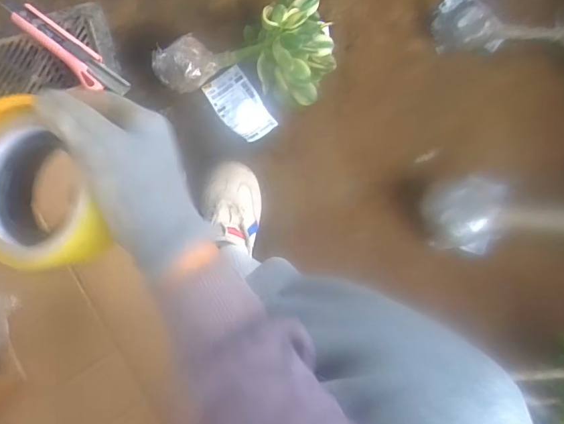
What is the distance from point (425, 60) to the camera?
0.869 m

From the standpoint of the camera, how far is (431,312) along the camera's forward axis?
87.6cm

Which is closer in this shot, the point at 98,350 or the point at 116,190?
the point at 116,190

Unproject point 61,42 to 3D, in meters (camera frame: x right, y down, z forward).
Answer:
(-0.255, -0.194, 0.489)

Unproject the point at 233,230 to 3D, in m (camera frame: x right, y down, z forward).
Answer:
(-0.077, 0.027, 0.665)

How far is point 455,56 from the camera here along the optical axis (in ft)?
2.858

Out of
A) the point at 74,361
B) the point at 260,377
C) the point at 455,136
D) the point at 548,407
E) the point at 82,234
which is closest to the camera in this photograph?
the point at 260,377

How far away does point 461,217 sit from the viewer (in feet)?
2.589

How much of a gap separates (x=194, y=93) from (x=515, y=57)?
573 mm

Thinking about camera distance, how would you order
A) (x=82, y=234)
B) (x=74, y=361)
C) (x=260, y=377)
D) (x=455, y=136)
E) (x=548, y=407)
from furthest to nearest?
1. (x=455, y=136)
2. (x=548, y=407)
3. (x=74, y=361)
4. (x=82, y=234)
5. (x=260, y=377)

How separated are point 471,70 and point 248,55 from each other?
419 millimetres

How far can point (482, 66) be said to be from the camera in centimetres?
89.2

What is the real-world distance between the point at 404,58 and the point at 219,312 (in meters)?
0.767

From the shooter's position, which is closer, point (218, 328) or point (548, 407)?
point (218, 328)

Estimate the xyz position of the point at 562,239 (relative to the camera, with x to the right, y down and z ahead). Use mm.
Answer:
(450, 44, 844)

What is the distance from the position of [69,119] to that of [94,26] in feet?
1.182

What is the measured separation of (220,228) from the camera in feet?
2.176

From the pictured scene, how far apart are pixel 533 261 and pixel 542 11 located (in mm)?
482

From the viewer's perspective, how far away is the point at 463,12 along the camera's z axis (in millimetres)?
839

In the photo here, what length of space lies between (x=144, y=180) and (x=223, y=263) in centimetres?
6.4

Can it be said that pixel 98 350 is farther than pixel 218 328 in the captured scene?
Yes

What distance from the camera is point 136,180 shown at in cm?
24.2

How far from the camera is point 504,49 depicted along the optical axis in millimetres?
883
